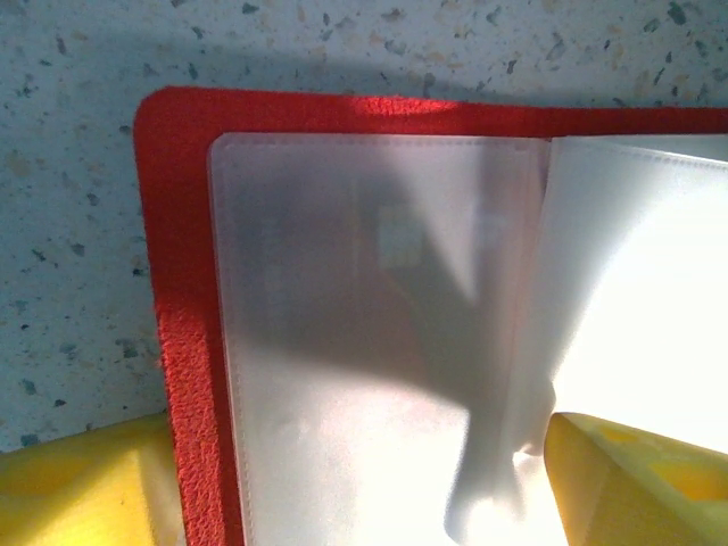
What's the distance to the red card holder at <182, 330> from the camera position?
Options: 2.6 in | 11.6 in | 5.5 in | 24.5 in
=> 2.6 in
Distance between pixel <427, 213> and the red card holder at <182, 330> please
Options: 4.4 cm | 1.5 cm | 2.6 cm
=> 4.4 cm
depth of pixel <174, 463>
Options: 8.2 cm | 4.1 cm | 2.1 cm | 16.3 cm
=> 8.2 cm
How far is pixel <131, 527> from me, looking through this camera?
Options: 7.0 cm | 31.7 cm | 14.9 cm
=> 7.0 cm
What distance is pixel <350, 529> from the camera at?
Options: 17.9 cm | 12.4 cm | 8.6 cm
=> 8.6 cm
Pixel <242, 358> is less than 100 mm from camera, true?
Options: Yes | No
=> Yes
